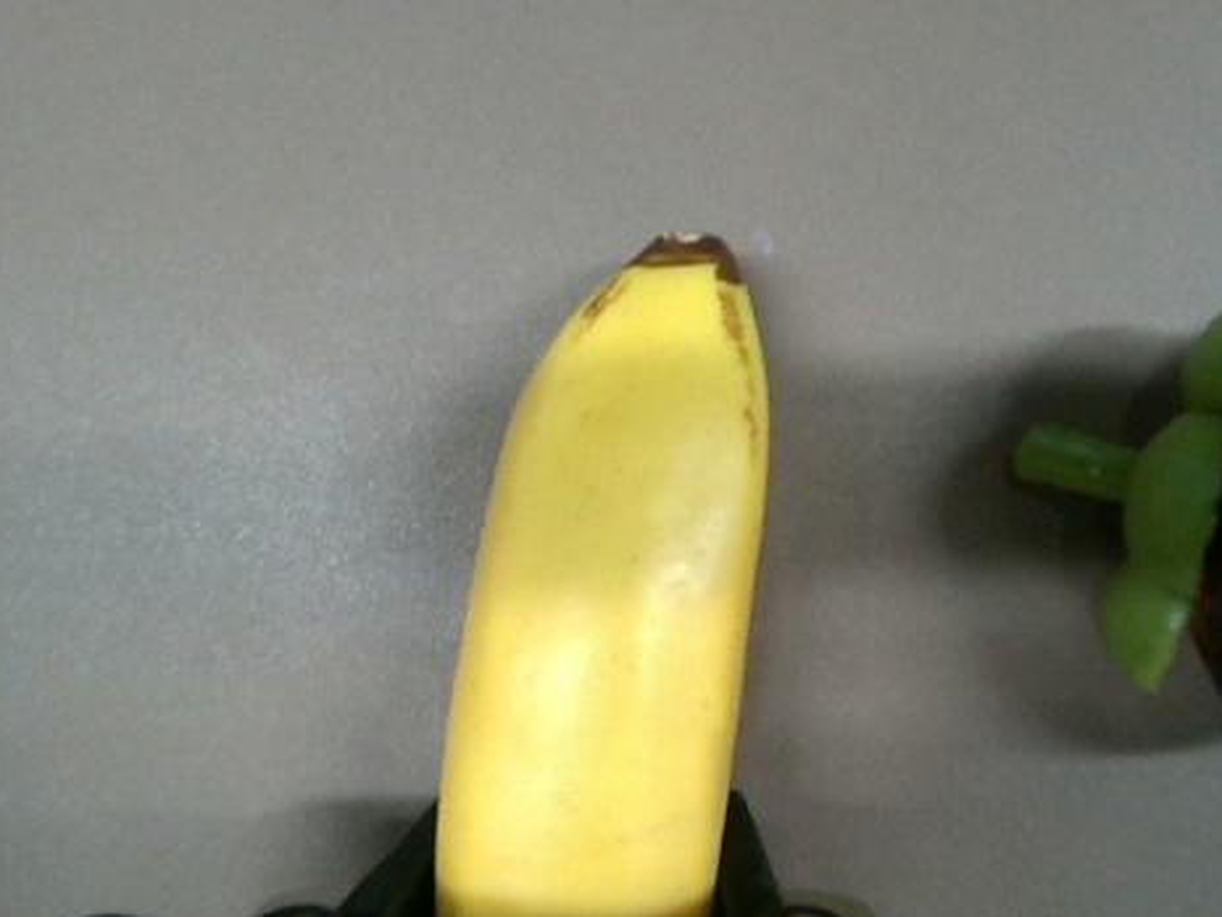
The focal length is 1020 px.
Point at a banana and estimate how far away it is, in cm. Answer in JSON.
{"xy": [604, 641], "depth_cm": 12.1}
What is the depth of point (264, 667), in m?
0.159
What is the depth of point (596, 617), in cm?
12.1
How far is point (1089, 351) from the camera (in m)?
0.154
